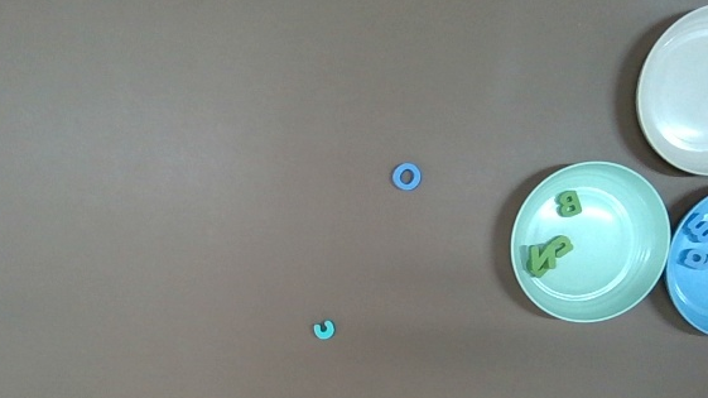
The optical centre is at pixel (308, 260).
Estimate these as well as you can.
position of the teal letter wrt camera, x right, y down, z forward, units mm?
(22, 89, 627)
